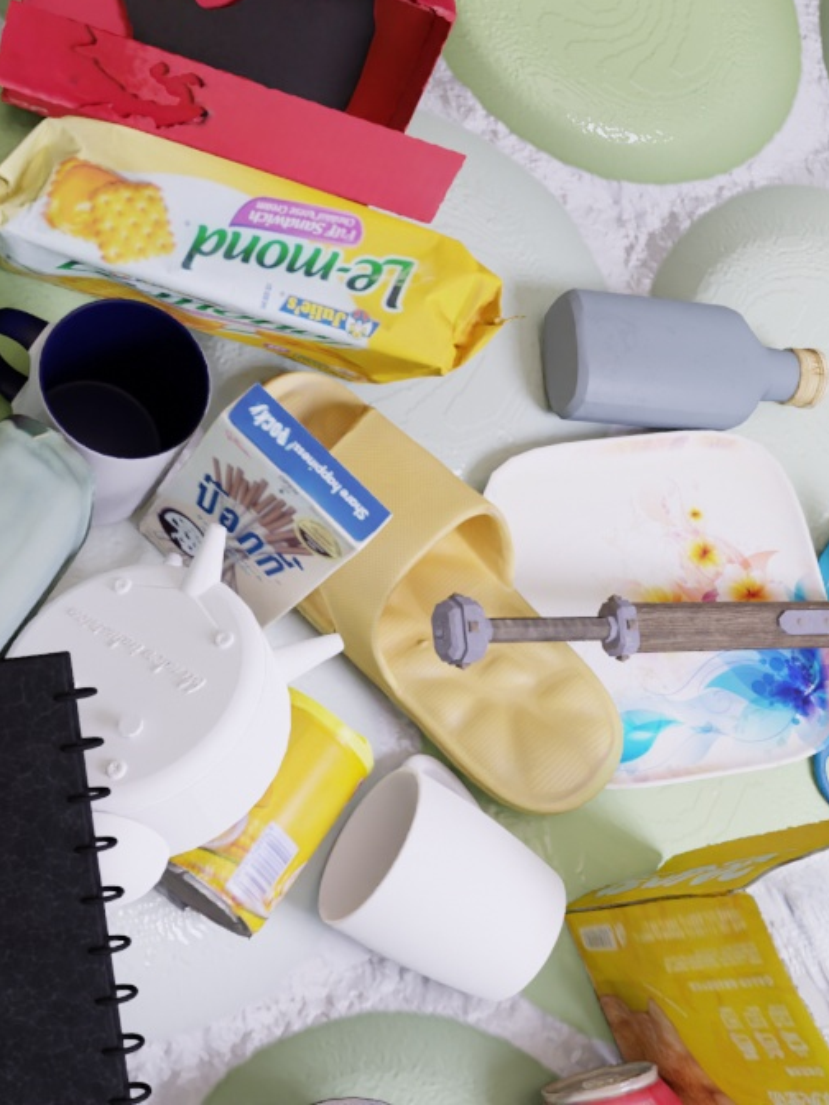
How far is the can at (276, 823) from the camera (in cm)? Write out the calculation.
Edge pixels: (338, 717), (200, 914)
Actual size parallel to the image plane ≈ 11.0 cm
Size in the image = √((338 − 200)² + (914 − 717)²) = 241 px
Focal length ≈ 1510 px
Distance from the camera = focal length × actual size ÷ size in the image = 1510 × 11.0 ÷ 241 = 68.9 cm
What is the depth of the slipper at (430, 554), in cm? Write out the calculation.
Edge pixels: (265, 383), (621, 742)
Actual size parallel to the image plane ≈ 24.6 cm
Size in the image = √((621 − 265)² + (742 − 383)²) = 506 px
Distance from the camera = focal length × actual size ÷ size in the image = 1510 × 24.6 ÷ 506 = 73.4 cm
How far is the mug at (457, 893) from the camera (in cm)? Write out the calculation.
Edge pixels: (345, 822), (554, 947)
Actual size parallel to the image plane ≈ 11.5 cm
Size in the image = √((554 − 345)² + (947 − 822)²) = 244 px
Distance from the camera = focal length × actual size ÷ size in the image = 1510 × 11.5 ÷ 244 = 71.2 cm
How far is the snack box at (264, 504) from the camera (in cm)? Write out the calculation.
Edge pixels: (193, 445), (327, 578)
Actual size parallel to the image plane ≈ 8.6 cm
Size in the image = √((327 − 193)² + (578 − 445)²) = 189 px
Distance from the camera = focal length × actual size ÷ size in the image = 1510 × 8.6 ÷ 189 = 68.7 cm
